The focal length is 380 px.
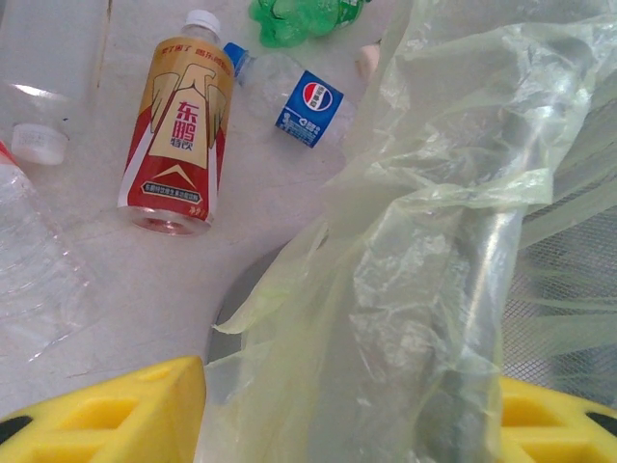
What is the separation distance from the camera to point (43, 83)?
0.25 m

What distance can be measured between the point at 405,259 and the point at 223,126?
25.5 cm

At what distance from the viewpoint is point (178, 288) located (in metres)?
0.31

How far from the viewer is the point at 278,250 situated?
0.35 meters

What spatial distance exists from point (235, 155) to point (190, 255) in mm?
101

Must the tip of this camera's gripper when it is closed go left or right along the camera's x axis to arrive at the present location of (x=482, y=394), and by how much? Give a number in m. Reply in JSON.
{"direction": "right", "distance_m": 0.025}

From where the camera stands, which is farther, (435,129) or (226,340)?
(226,340)

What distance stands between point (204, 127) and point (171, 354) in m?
0.17

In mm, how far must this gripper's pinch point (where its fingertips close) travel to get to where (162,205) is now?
191

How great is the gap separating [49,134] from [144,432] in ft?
0.85

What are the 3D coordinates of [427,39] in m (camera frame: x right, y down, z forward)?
(0.030, -0.046, 0.090)

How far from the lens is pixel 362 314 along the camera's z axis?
64 millimetres

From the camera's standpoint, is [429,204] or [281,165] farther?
[281,165]

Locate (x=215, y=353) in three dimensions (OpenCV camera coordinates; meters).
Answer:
(-0.070, 0.097, 0.302)

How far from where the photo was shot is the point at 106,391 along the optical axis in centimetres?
7.1

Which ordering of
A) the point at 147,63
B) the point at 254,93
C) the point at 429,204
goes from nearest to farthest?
the point at 429,204, the point at 147,63, the point at 254,93

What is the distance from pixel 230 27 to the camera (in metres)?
0.37

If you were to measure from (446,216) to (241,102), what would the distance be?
33.0 cm

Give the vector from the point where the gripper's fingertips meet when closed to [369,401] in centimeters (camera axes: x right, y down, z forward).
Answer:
(1.0, -0.8, -3.1)

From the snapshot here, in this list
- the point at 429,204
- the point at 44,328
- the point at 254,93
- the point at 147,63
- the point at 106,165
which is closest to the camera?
the point at 429,204

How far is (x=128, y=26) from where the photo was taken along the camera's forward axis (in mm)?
328

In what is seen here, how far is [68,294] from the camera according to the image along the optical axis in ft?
0.90

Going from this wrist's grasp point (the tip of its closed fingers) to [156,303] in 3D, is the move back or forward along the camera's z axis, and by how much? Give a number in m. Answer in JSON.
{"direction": "forward", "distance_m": 0.204}

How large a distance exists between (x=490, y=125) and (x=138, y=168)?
232 millimetres

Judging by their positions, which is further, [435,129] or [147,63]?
[147,63]

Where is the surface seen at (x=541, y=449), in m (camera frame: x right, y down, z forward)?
(0.036, 0.033, 0.057)

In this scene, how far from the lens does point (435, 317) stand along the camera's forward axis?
0.06 metres
